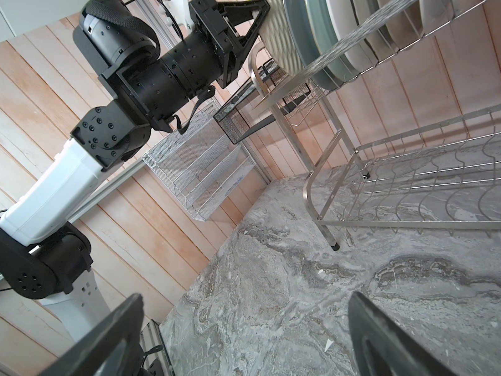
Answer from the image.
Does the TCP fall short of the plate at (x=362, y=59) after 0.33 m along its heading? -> nope
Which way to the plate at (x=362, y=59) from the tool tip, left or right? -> right
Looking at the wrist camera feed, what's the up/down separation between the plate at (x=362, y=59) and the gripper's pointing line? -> up by 0.102 m
